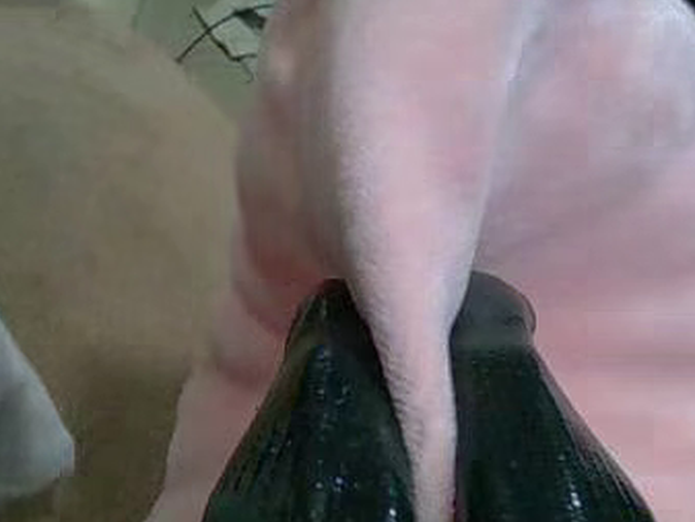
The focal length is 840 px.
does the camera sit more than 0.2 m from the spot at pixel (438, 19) no
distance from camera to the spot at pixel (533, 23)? About 0.099 m.
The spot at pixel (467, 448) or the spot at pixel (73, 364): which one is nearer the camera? The spot at pixel (467, 448) is closest.
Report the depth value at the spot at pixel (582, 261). It's 0.121 m away.
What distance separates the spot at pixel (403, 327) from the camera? Looks like 0.070 m.
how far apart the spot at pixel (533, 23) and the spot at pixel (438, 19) Close to 0.014 m.
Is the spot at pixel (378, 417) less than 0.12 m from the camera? yes
